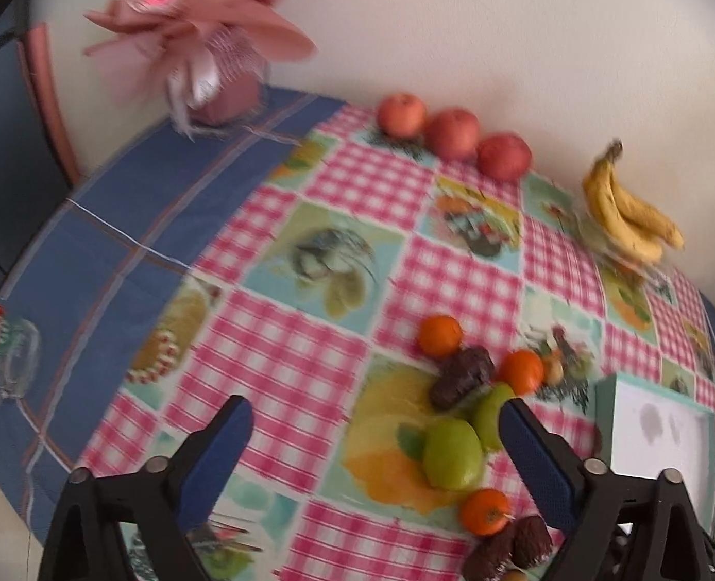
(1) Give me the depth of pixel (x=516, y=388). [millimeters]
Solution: Somewhere near 215 millimetres.
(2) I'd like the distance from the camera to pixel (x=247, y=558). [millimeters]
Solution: I'd estimate 142 millimetres.
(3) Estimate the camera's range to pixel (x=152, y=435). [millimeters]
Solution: It's about 179 millimetres away.
